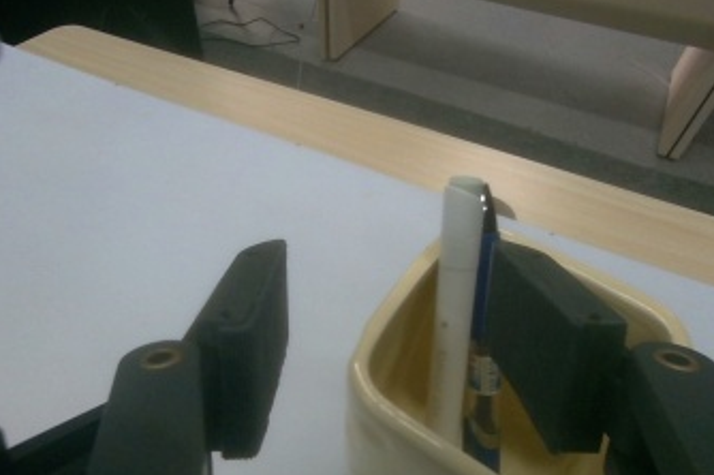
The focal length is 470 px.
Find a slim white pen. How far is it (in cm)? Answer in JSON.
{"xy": [460, 223], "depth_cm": 14.0}
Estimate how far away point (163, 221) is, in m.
0.32
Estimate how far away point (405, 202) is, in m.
0.33
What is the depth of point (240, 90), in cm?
45.9
